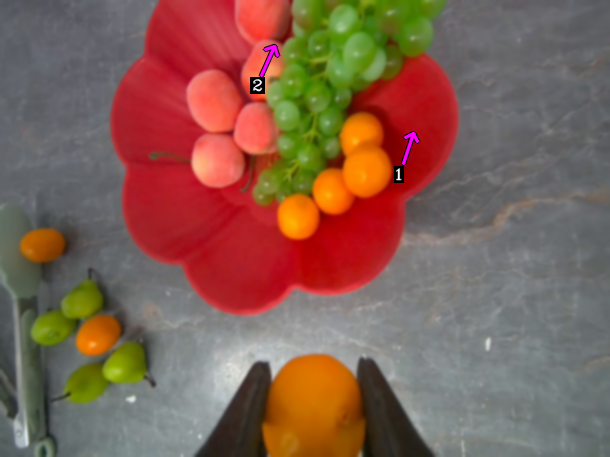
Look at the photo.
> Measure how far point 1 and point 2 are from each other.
11.9 cm
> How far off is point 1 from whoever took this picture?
17.2 cm
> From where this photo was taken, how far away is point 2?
19.2 cm
